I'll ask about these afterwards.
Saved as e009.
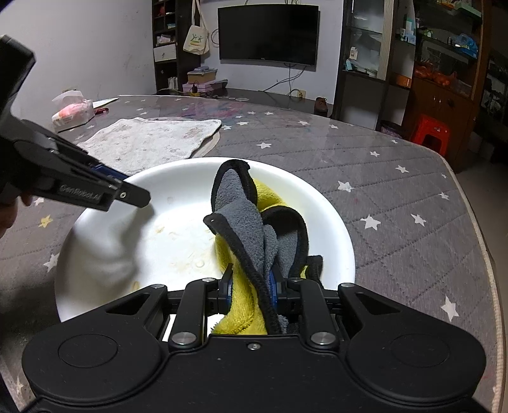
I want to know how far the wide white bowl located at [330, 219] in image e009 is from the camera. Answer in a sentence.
The wide white bowl located at [330, 219] in image e009 sits 17.9 centimeters from the camera.
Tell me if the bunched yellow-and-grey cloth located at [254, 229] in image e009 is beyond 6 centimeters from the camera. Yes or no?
Yes.
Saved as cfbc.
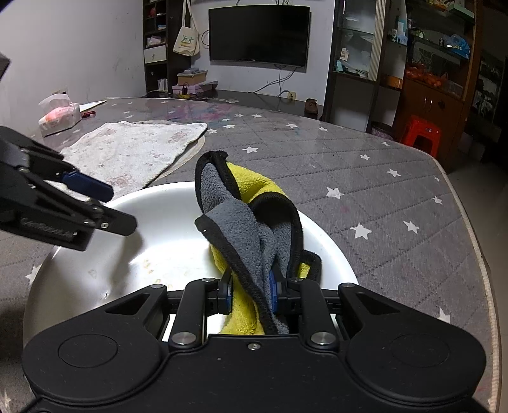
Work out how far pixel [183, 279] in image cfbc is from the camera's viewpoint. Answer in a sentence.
Seen from the camera, pixel [183, 279] in image cfbc lies at a depth of 17.6 centimeters.
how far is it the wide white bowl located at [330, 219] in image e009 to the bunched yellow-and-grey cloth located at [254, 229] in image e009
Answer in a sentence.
A straight line from the wide white bowl located at [330, 219] in image e009 to the bunched yellow-and-grey cloth located at [254, 229] in image e009 would be 7.9 centimeters long.
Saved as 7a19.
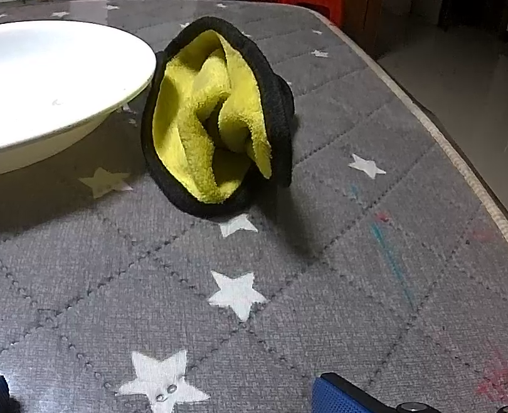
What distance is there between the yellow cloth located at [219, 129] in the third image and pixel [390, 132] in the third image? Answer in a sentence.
The yellow cloth located at [219, 129] in the third image and pixel [390, 132] in the third image sit about 16.4 centimeters from each other.
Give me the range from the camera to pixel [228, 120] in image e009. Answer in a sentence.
The distance between the camera and pixel [228, 120] in image e009 comes out to 47.3 centimeters.
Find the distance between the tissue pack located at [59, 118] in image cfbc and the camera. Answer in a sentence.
The z-distance from the camera to the tissue pack located at [59, 118] in image cfbc is 45.9 centimeters.
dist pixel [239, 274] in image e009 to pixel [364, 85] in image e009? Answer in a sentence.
Pixel [239, 274] in image e009 and pixel [364, 85] in image e009 sit about 222.3 centimeters from each other.
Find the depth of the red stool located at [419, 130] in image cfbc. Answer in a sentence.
The depth of the red stool located at [419, 130] in image cfbc is 150.0 centimeters.
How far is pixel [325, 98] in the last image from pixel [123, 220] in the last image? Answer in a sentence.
The direct distance between pixel [325, 98] in the last image and pixel [123, 220] in the last image works out to 21.5 centimeters.
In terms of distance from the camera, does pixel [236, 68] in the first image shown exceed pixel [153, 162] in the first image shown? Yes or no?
Yes.
